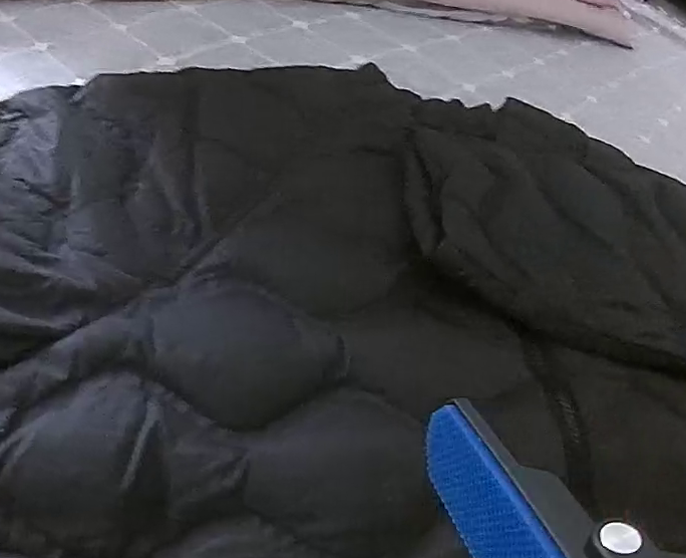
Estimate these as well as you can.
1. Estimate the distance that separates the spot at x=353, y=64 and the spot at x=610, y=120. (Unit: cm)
28.5
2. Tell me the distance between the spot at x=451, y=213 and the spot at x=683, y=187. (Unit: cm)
28.5
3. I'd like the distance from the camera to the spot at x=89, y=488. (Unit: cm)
20.0
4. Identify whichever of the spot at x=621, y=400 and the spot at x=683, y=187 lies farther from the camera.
spot at x=683, y=187
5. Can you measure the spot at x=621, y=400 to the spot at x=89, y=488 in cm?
27.1
